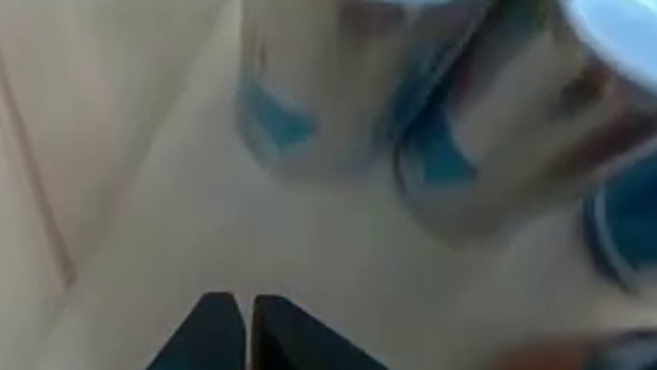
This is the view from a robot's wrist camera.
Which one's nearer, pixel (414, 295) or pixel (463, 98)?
Looks like pixel (463, 98).

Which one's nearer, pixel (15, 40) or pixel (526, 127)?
Looks like pixel (526, 127).

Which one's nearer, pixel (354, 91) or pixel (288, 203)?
Looks like pixel (354, 91).

